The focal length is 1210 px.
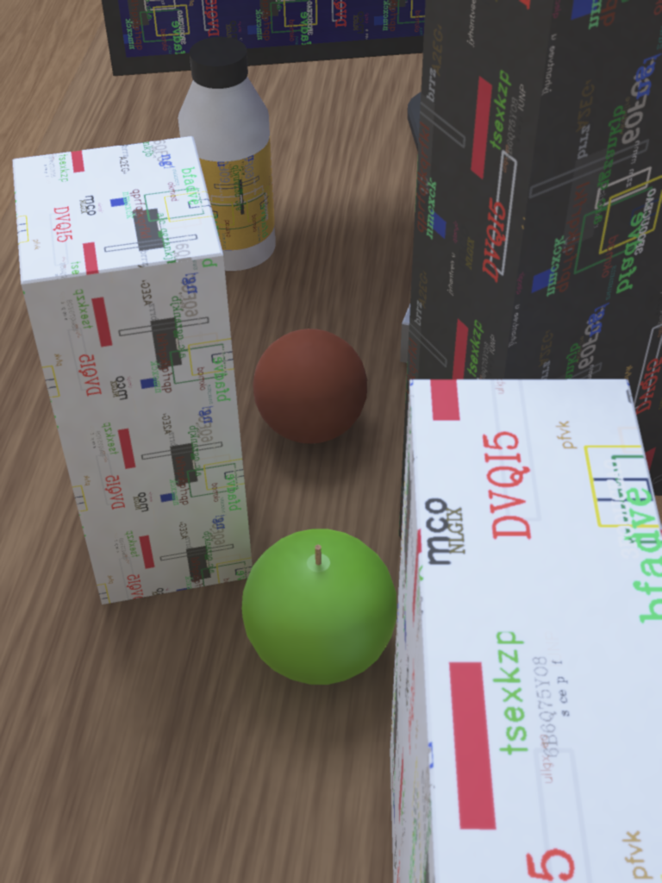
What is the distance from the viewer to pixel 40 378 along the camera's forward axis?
0.65 m

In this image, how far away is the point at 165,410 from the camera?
46.8 centimetres

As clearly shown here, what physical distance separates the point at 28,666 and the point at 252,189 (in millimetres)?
292

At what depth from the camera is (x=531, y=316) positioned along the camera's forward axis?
1.360 feet

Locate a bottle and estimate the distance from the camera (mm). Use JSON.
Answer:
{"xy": [232, 149], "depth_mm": 649}

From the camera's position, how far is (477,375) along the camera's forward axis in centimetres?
44.5

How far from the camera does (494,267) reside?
405mm

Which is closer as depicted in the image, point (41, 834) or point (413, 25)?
point (41, 834)

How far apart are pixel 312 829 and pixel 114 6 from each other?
446 millimetres

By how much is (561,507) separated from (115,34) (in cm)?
47.5

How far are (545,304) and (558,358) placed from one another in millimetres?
32

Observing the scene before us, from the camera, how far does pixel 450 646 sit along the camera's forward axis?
0.28 meters

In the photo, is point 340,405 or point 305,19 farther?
point 305,19

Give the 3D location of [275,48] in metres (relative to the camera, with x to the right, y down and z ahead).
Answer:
(-0.032, -0.224, 0.694)

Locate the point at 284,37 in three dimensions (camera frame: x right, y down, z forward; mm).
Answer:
(-27, -229, 689)

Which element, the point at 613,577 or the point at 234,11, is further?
the point at 234,11

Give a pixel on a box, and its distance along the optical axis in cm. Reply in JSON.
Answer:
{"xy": [137, 360], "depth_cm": 44.7}

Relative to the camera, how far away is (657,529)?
11.95 inches

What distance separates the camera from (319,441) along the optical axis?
23.45 inches
